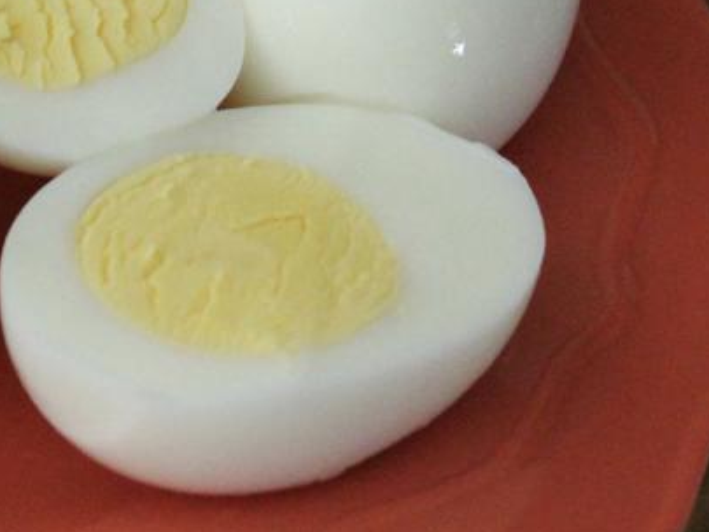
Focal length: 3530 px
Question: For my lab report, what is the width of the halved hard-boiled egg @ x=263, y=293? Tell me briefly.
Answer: Roughly 3.6 cm.

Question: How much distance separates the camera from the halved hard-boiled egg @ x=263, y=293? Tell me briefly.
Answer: It's roughly 33.7 cm from the lens.

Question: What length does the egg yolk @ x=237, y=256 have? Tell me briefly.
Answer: About 3.1 cm, I think.

